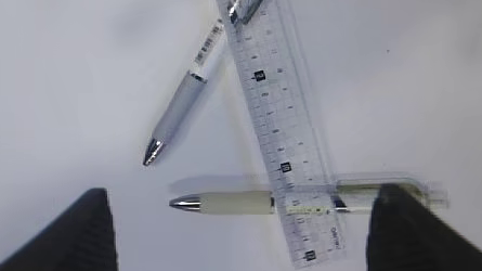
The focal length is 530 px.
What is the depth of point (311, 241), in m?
0.291
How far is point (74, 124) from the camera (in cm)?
28.4
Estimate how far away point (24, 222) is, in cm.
29.0
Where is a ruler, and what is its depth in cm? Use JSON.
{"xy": [260, 42], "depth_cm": 27.0}
